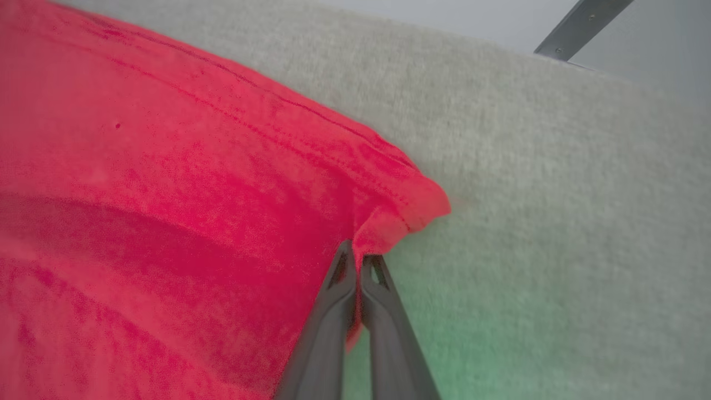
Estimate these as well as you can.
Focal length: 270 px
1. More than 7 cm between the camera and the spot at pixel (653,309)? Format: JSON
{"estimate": true}
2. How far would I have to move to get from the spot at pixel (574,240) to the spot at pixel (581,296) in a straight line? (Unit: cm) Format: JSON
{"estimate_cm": 2.3}
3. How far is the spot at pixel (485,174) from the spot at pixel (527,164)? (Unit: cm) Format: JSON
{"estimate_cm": 2.1}
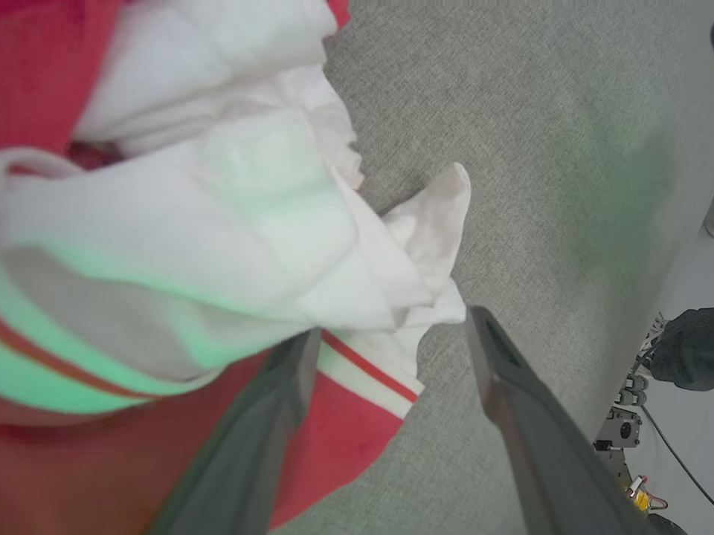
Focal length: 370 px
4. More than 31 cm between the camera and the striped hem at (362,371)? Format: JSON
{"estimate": false}
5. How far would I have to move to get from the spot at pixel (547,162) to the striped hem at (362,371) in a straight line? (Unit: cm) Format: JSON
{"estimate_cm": 14.0}
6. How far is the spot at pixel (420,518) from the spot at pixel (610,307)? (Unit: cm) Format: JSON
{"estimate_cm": 15.8}
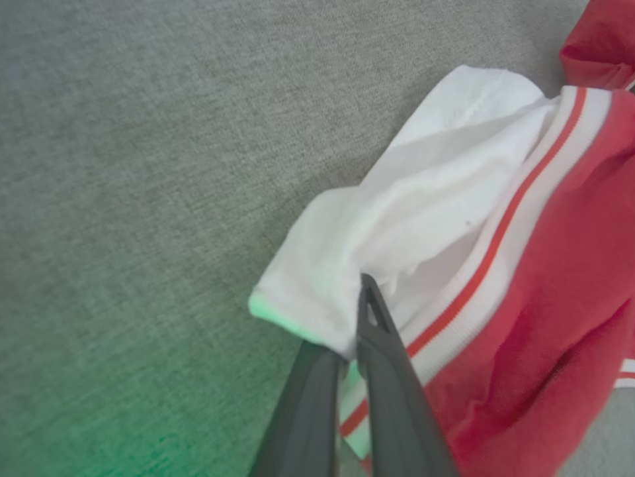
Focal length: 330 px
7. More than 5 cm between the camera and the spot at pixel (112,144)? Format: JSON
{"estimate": true}
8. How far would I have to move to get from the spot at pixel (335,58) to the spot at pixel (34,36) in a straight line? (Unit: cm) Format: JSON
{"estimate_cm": 9.4}
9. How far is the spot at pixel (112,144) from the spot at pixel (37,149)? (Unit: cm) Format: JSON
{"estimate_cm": 1.8}
